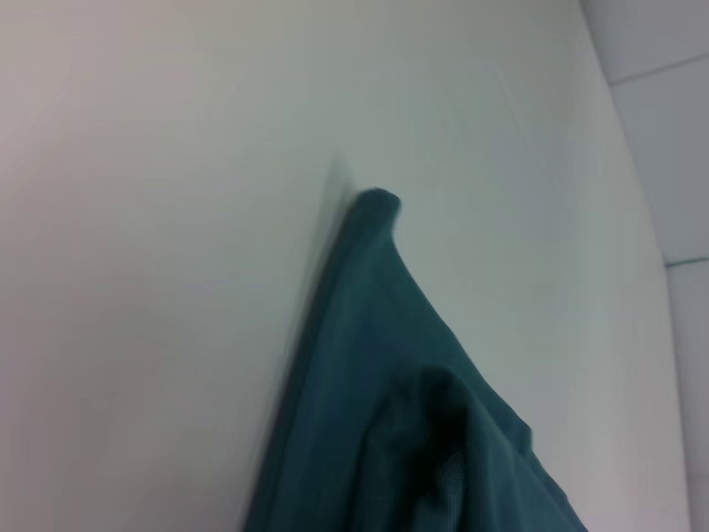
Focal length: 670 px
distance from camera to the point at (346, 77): 284 millimeters
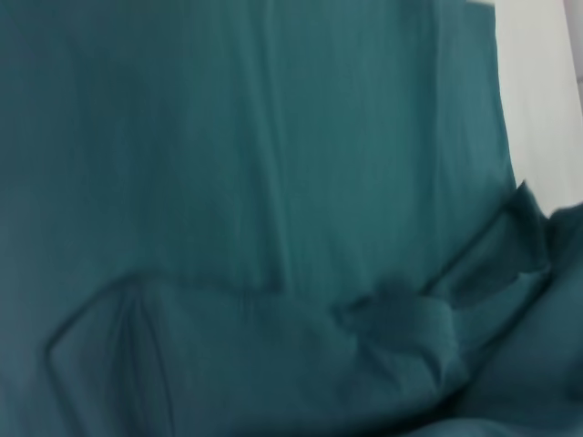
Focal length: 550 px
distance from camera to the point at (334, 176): 345 millimeters
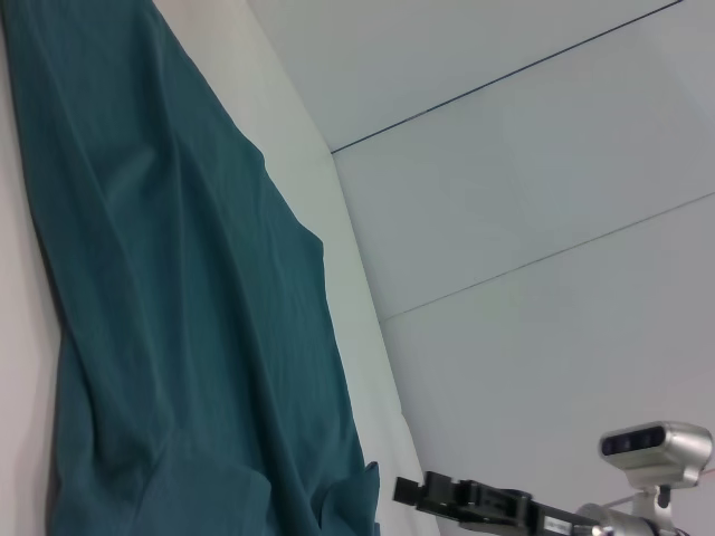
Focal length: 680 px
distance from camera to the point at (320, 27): 1116 millimeters
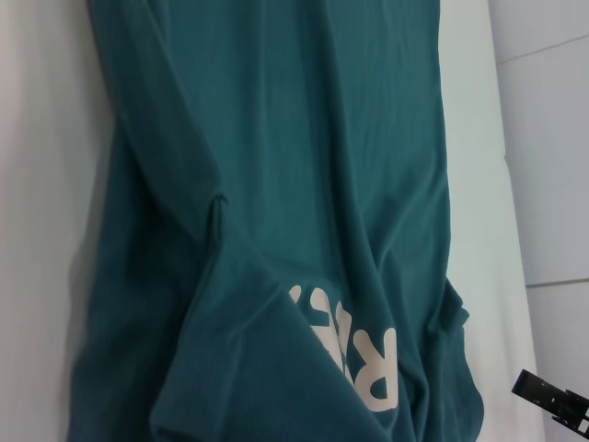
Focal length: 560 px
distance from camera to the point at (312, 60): 371 millimeters
